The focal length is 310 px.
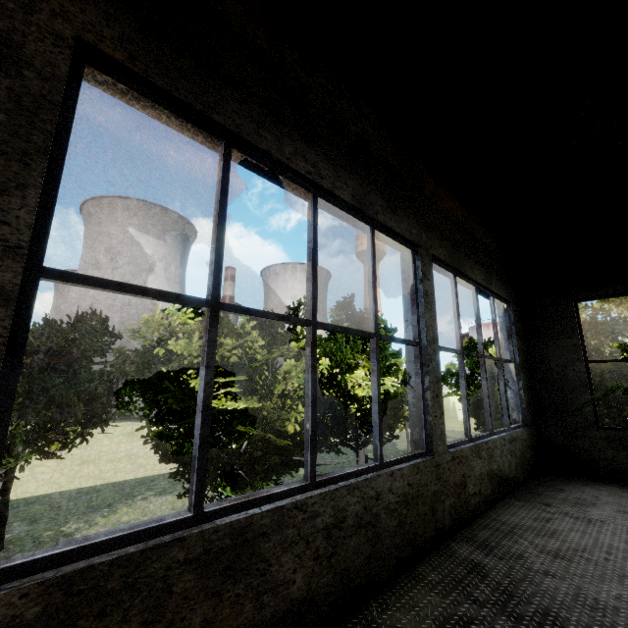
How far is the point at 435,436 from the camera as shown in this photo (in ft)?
12.2

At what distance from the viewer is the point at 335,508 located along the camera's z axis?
2.46 metres

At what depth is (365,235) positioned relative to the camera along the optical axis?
2960 inches

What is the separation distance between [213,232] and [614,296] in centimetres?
792

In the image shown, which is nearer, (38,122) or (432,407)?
(38,122)

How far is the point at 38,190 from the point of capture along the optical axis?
58.6 inches

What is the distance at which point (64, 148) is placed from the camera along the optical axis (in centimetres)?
164

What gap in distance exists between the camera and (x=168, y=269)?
6938cm

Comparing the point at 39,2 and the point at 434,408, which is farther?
the point at 434,408

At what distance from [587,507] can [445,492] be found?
8.88 ft

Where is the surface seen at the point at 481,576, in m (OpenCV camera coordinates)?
(1.55, 2.43, 2.91)

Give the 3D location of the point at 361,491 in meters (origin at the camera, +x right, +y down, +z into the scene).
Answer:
(0.41, 1.53, 2.71)

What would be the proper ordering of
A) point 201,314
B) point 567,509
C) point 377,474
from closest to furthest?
point 377,474 → point 567,509 → point 201,314

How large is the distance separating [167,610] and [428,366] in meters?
3.25

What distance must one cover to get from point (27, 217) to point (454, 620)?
147 inches

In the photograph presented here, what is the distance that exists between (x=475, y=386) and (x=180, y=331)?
23330 mm

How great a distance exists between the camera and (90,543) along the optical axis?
4.84 feet

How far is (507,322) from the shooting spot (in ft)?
22.7

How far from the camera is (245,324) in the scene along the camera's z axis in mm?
9094

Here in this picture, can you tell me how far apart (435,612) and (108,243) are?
77.0 meters

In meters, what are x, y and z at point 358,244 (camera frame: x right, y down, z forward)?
(10.84, -16.80, 76.25)

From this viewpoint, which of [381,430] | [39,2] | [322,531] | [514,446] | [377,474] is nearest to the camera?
[39,2]

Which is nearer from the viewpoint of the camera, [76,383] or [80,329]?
[76,383]
